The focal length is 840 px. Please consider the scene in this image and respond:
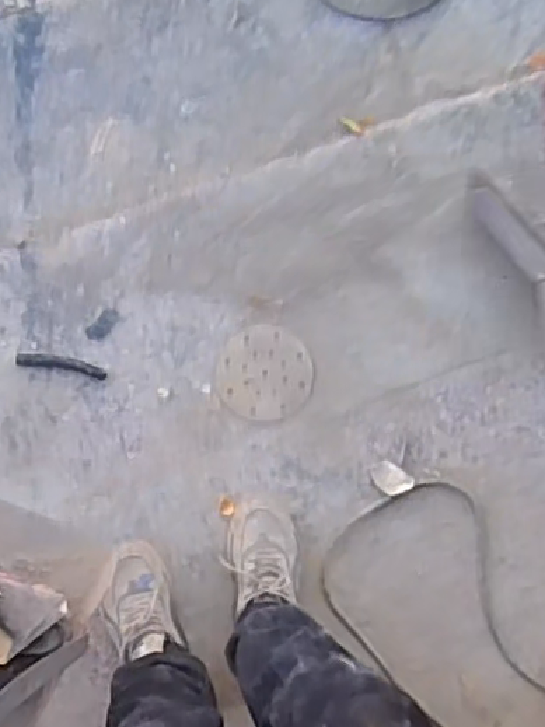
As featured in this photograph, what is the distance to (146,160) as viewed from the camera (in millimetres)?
1240

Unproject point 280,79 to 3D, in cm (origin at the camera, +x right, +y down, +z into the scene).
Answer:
(1.1, -41.9, 125.8)

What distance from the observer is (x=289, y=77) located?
1.258 metres

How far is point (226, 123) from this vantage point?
1.254m

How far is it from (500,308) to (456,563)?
394mm

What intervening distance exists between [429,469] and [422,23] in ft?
2.211

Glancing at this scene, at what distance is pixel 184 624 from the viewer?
1250mm

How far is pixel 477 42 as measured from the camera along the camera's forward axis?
4.295 ft

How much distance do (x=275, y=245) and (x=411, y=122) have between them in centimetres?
27.4

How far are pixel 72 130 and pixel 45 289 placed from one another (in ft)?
0.770

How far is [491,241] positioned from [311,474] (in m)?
0.437

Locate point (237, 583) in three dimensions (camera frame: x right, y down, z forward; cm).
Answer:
(-5.1, 31.6, 120.3)

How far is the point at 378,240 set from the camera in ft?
4.181

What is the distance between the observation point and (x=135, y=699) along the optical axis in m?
1.034

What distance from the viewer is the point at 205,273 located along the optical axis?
4.107 ft

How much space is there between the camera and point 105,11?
1.228 metres

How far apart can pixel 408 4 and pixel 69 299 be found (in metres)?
0.667

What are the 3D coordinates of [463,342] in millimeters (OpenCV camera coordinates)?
(288, -31, 1297)
